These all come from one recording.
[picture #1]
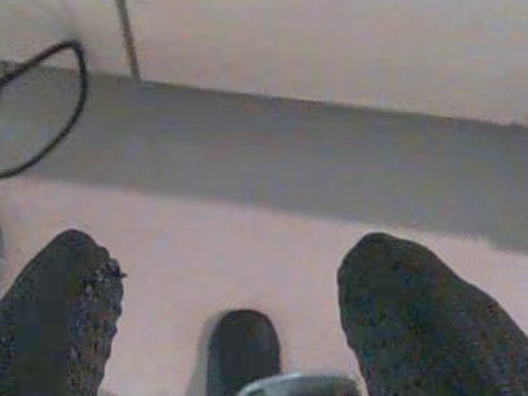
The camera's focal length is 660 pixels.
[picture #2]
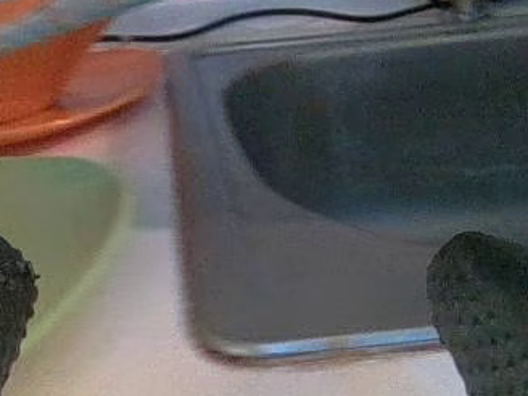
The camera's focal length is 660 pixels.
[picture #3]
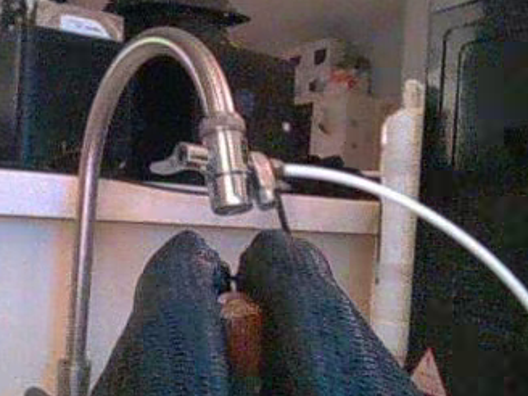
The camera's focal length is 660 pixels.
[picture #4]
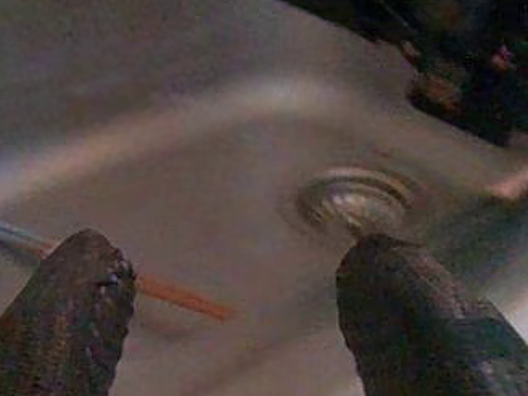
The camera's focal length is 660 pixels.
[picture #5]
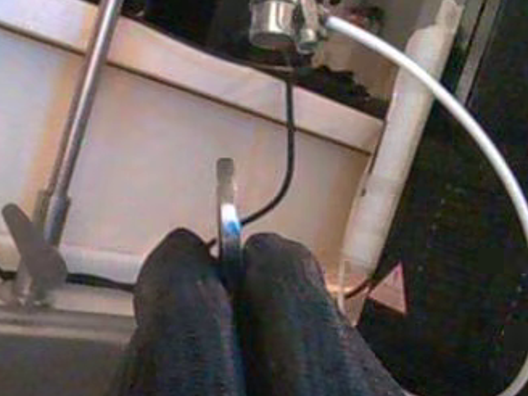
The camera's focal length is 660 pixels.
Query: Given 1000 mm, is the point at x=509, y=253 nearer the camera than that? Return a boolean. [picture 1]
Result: true
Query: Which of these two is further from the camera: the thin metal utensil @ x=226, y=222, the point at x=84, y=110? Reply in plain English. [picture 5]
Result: Checking the thin metal utensil @ x=226, y=222 against the point at x=84, y=110, the farther from the camera turns out to be the point at x=84, y=110.
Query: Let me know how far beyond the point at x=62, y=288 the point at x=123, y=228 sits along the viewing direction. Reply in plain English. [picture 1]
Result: The distance from the camera to the point at x=123, y=228 minus the distance to the point at x=62, y=288 comes out to 552 mm.
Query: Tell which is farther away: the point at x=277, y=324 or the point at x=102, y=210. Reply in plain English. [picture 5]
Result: Of the point at x=277, y=324 and the point at x=102, y=210, the one with the larger depth is the point at x=102, y=210.
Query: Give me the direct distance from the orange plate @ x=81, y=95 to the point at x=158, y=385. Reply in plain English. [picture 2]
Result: Going straight from the orange plate @ x=81, y=95 to the point at x=158, y=385 covers 289 mm.
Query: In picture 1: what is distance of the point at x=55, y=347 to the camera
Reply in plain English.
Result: From the lens, the point at x=55, y=347 is about 69 mm away.
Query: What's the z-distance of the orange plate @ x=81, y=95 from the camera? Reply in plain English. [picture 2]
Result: The distance from the camera to the orange plate @ x=81, y=95 is 404 mm.
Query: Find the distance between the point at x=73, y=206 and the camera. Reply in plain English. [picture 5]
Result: The estimated depth of the point at x=73, y=206 from the camera is 550 mm.
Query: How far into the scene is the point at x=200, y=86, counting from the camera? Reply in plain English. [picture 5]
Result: The distance from the camera to the point at x=200, y=86 comes out to 577 mm.
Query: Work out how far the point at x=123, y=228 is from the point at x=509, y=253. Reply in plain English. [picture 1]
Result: The direct distance between the point at x=123, y=228 and the point at x=509, y=253 works out to 383 mm.
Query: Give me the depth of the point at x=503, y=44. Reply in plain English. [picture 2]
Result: The point at x=503, y=44 lies at roughly 546 mm from the camera.
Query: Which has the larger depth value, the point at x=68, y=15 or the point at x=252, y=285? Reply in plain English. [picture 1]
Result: Comparing how far the point at x=68, y=15 and the point at x=252, y=285 are from the camera, the farther is the point at x=252, y=285.
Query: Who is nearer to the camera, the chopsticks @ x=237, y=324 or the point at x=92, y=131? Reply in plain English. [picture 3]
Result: Between the chopsticks @ x=237, y=324 and the point at x=92, y=131, the one that comes first in depth is the chopsticks @ x=237, y=324.
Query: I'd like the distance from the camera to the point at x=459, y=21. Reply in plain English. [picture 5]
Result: The distance between the lens and the point at x=459, y=21 is 611 mm.
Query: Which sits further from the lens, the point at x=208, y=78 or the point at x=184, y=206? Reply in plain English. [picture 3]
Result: Measured from the camera, the farther of the point at x=184, y=206 and the point at x=208, y=78 is the point at x=184, y=206.
